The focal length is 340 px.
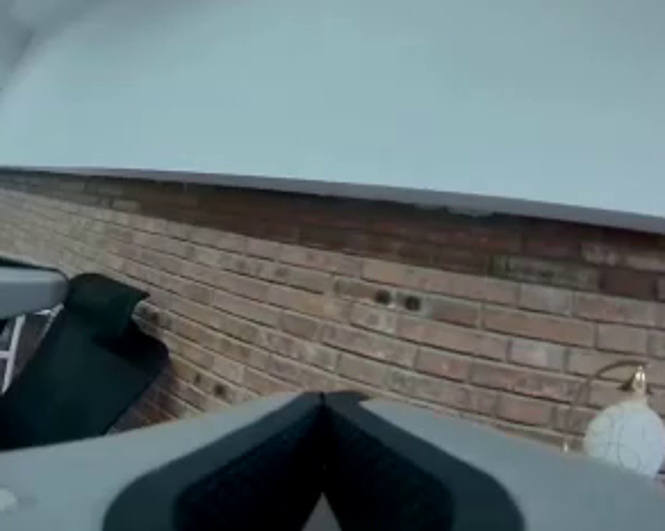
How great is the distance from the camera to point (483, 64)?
0.688 metres

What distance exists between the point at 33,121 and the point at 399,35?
251.5 centimetres

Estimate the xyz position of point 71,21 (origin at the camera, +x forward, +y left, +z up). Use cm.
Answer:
(209.1, 230.7, 206.3)

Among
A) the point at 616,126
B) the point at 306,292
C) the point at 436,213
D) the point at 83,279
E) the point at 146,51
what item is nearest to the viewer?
the point at 616,126

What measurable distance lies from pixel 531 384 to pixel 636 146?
0.536 metres

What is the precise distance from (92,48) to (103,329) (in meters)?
1.877

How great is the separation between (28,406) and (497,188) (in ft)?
4.759

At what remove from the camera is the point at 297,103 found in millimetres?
878

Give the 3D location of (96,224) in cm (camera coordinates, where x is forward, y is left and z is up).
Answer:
(137.4, 107.7, 16.3)

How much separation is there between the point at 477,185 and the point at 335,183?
1.055 feet

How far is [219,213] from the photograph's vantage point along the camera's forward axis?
108.5 cm

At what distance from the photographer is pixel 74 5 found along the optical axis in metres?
2.165

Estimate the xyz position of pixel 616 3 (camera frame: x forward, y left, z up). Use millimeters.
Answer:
(571, -737, 640)

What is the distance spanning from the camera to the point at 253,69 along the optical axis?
0.979 meters

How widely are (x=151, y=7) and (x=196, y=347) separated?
5.918ft

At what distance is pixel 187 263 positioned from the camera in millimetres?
1092

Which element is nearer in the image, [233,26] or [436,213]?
[436,213]

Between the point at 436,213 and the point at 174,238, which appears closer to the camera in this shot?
the point at 436,213

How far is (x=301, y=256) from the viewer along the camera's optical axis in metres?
0.936

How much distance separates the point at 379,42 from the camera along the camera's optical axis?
81.5cm

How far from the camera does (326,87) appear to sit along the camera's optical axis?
850 mm

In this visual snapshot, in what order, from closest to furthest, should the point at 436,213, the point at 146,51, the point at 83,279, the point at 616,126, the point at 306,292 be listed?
1. the point at 616,126
2. the point at 436,213
3. the point at 306,292
4. the point at 83,279
5. the point at 146,51

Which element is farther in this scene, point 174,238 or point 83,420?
point 174,238
